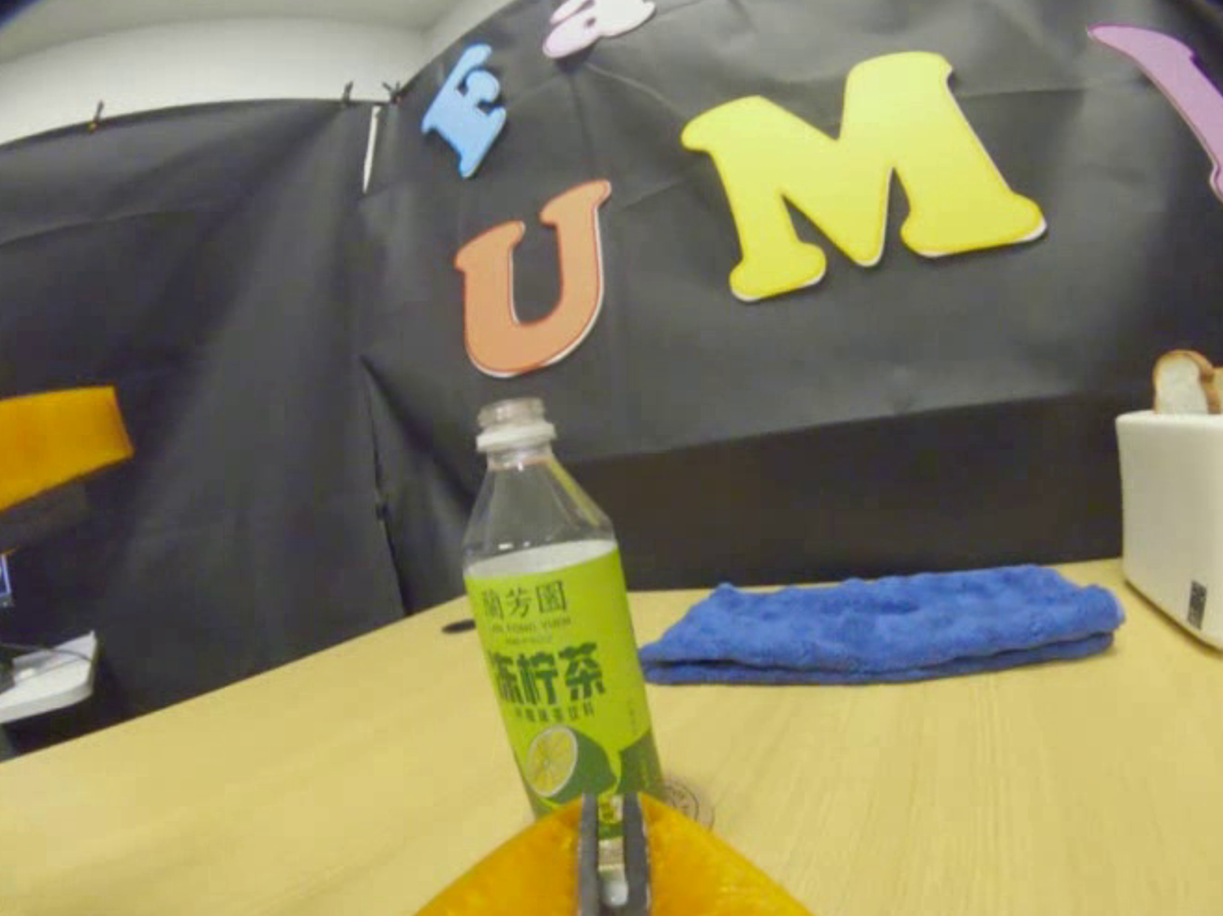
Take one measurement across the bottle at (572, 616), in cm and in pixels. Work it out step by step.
Physical size: about 5.0 cm
Edges: (479, 638), (626, 605)
Size in the image = sqrt((626 - 479)^2 + (638 - 605)^2) = 151 px
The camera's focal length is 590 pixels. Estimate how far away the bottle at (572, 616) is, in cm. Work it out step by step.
Distance = focal length * physical size / size in the image = 590 * 5.0 / 151 = 19.5 cm
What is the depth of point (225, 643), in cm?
90.6
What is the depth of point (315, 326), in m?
1.027
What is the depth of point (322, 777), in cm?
33.7
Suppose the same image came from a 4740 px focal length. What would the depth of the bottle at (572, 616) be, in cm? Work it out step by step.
Distance = focal length * physical size / size in the image = 4740 * 5.0 / 151 = 157.0 cm
